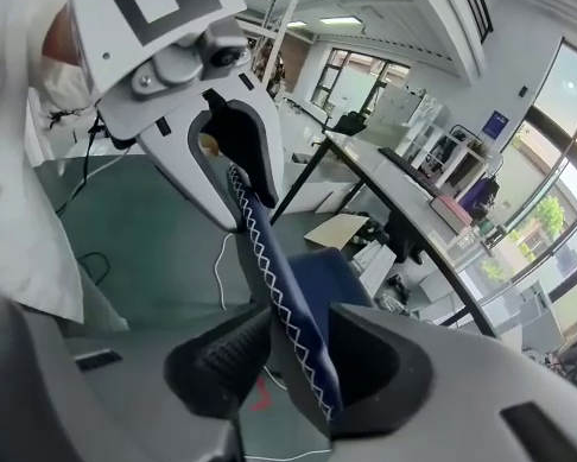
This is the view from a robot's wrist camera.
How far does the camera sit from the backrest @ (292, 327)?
0.109 meters
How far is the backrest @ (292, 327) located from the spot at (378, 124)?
4.108 meters
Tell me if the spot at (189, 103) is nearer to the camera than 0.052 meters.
nope
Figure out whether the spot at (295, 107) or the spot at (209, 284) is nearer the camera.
the spot at (209, 284)
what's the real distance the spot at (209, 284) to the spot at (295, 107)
6.160 meters
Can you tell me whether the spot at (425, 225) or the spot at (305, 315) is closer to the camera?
the spot at (305, 315)
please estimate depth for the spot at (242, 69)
0.100 meters
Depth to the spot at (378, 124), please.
3.044 meters
